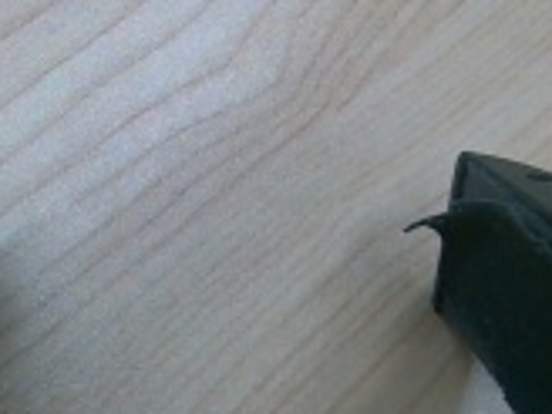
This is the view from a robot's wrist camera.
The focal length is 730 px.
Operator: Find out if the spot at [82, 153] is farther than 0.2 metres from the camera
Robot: No.
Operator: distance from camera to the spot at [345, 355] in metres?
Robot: That's 0.104 metres.
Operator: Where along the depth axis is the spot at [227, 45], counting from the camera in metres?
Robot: About 0.126 metres from the camera.
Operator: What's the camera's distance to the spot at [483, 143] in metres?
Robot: Somewhere near 0.124 metres.
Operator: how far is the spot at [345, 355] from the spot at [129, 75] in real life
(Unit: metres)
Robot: I get 0.057 metres.
